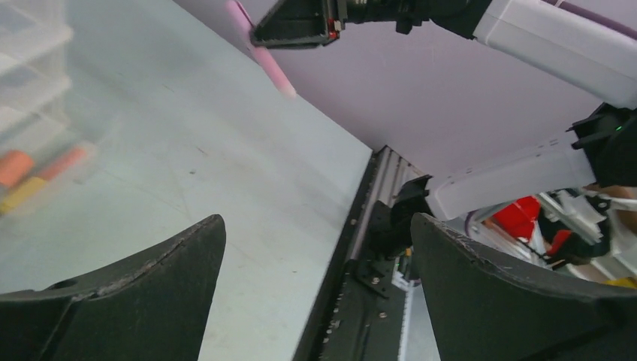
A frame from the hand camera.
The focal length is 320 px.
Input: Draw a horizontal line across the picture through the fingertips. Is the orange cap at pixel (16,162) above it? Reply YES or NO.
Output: YES
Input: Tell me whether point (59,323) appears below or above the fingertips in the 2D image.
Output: below
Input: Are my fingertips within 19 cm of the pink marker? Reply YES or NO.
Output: NO
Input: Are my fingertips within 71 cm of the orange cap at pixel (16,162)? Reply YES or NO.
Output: YES
